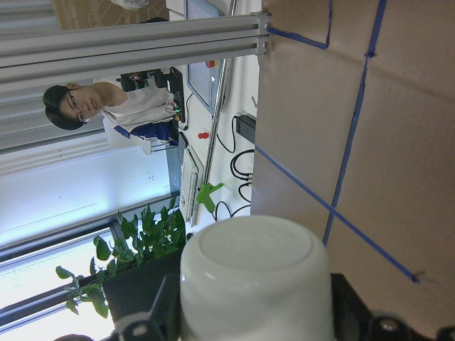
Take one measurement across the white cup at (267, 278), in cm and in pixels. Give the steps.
Actual size ≈ 5.4 cm
Edges: (180, 278), (330, 278)
Size in pixels = 330 − 180 = 150 px
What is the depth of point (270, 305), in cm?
10.4
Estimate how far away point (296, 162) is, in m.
0.61
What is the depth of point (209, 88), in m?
0.94
